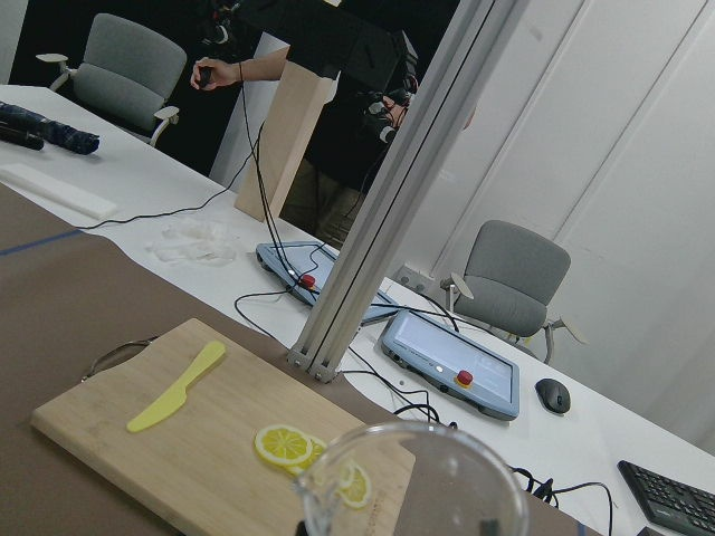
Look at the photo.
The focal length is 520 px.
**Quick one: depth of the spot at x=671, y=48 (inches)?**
82.4

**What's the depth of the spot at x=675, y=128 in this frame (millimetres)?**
2170

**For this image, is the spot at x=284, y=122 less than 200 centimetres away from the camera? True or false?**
True

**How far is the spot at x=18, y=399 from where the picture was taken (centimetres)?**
47.4

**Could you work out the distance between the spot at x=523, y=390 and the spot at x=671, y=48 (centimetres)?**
174.8

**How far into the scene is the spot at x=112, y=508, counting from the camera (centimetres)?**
42.4

